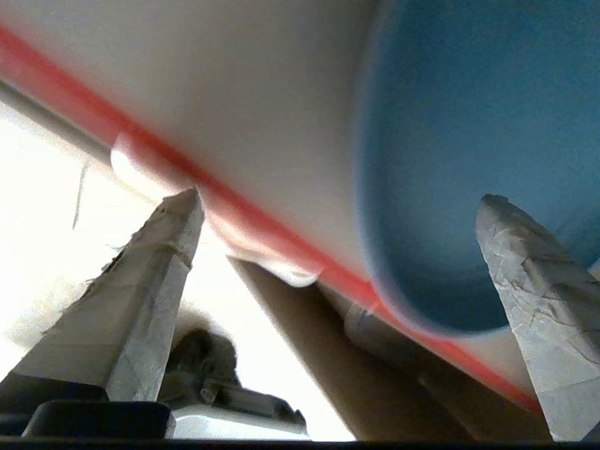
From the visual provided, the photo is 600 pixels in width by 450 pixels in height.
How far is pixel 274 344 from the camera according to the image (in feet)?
2.784

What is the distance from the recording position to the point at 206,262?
27.64 inches

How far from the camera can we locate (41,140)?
0.513 m

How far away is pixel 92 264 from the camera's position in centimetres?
61.0

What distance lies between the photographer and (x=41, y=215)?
1.801 ft

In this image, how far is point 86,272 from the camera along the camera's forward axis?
24.06 inches

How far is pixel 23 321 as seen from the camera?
59.6 centimetres

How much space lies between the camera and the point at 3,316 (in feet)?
1.906

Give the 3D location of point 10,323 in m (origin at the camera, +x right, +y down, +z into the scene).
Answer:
(-0.421, 0.143, 0.589)

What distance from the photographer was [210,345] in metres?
0.651

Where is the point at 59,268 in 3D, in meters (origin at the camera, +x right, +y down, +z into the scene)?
(-0.350, 0.063, 0.588)

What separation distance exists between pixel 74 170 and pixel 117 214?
3.29 inches

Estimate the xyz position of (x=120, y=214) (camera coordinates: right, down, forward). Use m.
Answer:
(-0.265, -0.015, 0.600)

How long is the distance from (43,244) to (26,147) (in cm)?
13.8
